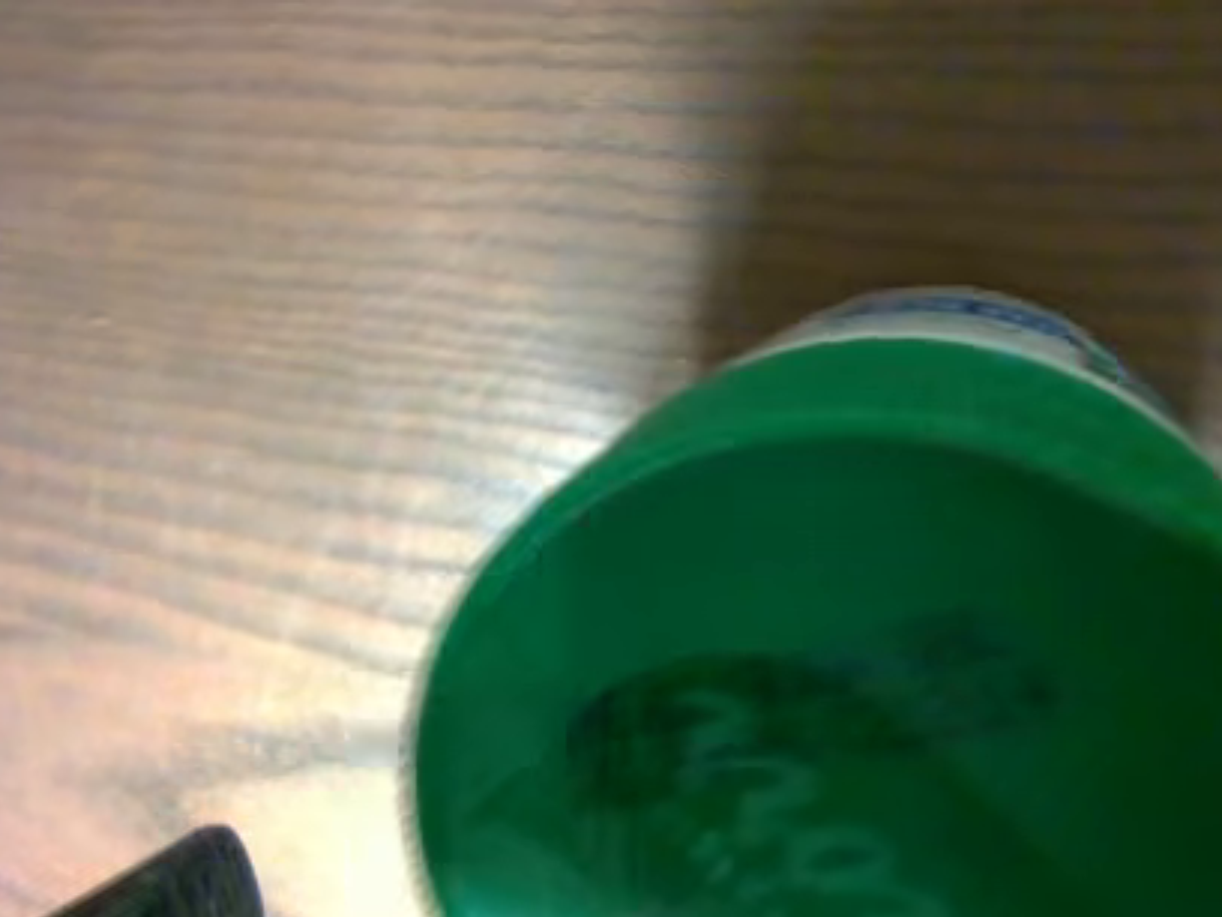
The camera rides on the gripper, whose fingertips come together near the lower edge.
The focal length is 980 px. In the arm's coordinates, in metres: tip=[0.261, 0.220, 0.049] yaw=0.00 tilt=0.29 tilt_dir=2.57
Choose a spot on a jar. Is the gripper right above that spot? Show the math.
Jar: at (915, 750)
Going straight down, the gripper lands at: (723, 892)
Gap right in the picture ≈ 0.018 m
Gap up in the picture ≈ 0.027 m
Picture right, in the arm's axes = (cos(yaw), sin(yaw)) = (cos(0.00), sin(0.00)) = (1.000, 0.000)
Picture up, in the arm's axes = (-sin(yaw), cos(yaw)) = (0.000, 1.000)
Move = gap right · picture right + gap up · picture up = 0.018 · (1.000, 0.000) + 0.027 · (0.000, 1.000) = (0.018, 0.027) m
New position = tip + move = (0.261, 0.220) + (0.018, 0.027) = (0.279, 0.247) m
Distance to move = √(0.018² + 0.027²) = 0.032 m
Lined up (within 0.02 m)? 0.032 ≥ 0.02, so no
